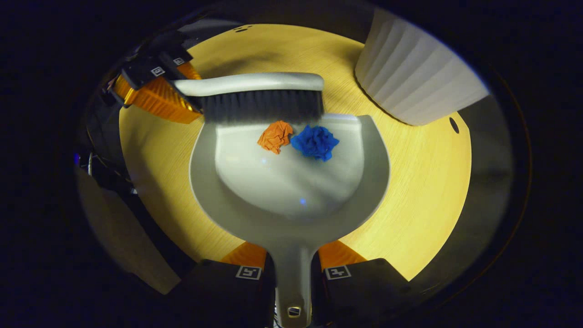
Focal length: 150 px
Q1. distance the blue paper wad at (314, 142) and the point at (221, 101)
(Unit: meters) Answer in a sentence.
A1. My estimate is 0.117 m.

Q2. How far does the camera sit from the blue paper wad at (314, 142), in meters? Answer in a sentence.
A2. The blue paper wad at (314, 142) sits about 0.156 m away.

Q3. Tell me the distance from the camera to the point at (258, 150). (Unit: meters) Answer in a sentence.
A3. The camera is 0.170 m from the point at (258, 150).

Q4. Give the 3D distance separating the orange paper wad at (275, 135) and the grey dustpan at (291, 192). (Unit: meters) Tell me briefly.
A4. ~0.074 m

Q5. Please tell me the depth of the orange paper wad at (275, 135) as seen from the camera. (Unit: meters) Tell me briefly.
A5. Close to 0.162 m.

Q6. Which sits in front relative to the camera, the point at (260, 144) or the point at (221, 101)? Tell me briefly.
A6. The point at (221, 101), it seems.

Q7. How far is the point at (326, 229) from where the picture was taken, in meters? Answer in a sentence.
A7. It's about 0.124 m away.

Q8. What's the depth to the grey dustpan at (291, 192), in meters? Tell me briefly.
A8. Close to 0.159 m.

